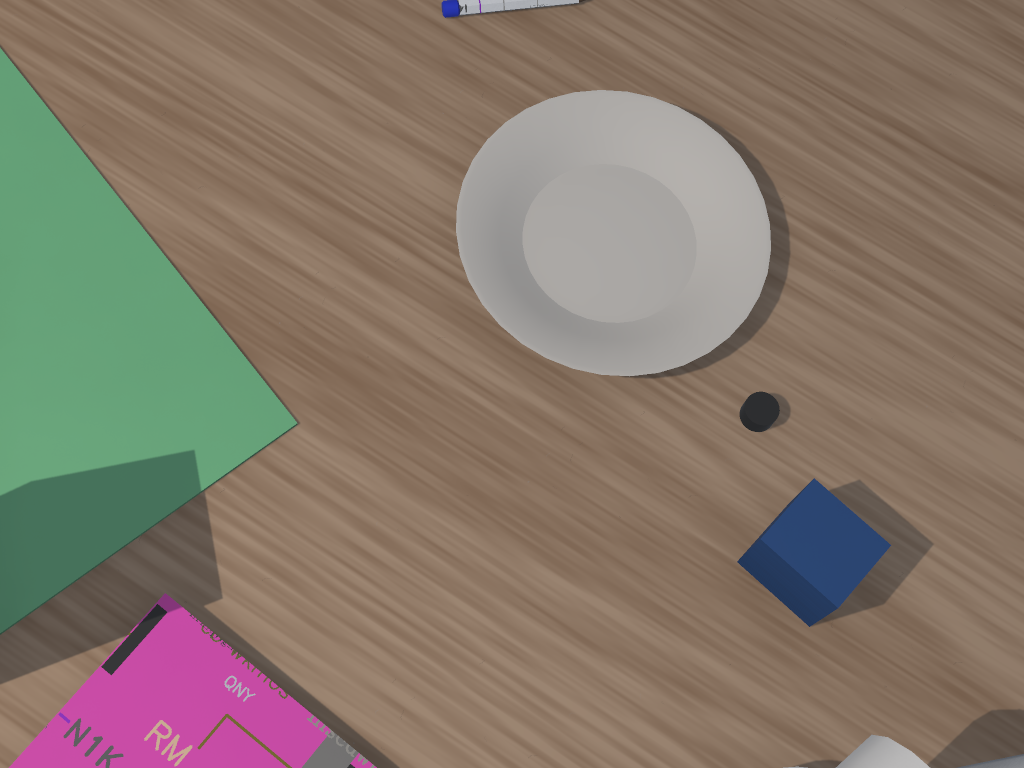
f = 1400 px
I'd like the distance from the camera to the plate at (613, 233). Measure in inches.
30.7 inches
how far between the spot at pixel (950, 228) and the cap at (759, 411)
Measure in inches.
6.7 inches
Checking: how far is the cap at (759, 411) from my camera right now, in inches?
29.2 inches
depth from camera for the block at (814, 553)
Measure in inches.
26.7 inches
the depth at the spot at pixel (950, 228), in inches?
31.6 inches
The spot at pixel (65, 711) or the spot at pixel (511, 183): which one is farther away from the camera?
the spot at pixel (511, 183)
